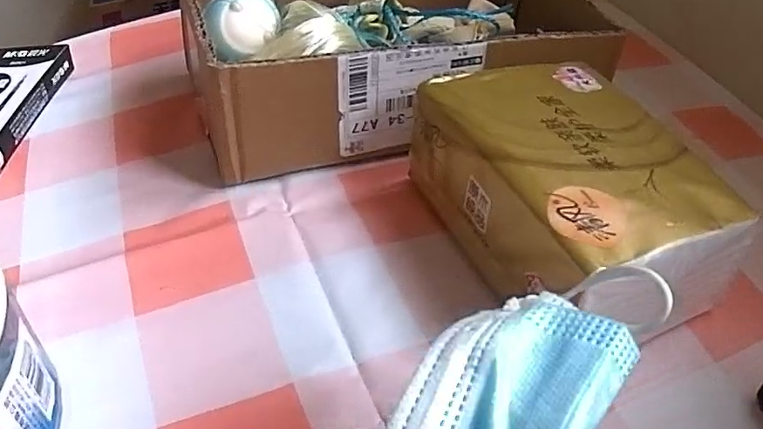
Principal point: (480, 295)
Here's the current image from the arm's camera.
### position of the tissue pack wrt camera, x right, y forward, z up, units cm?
(4.3, 24.4, 4.8)

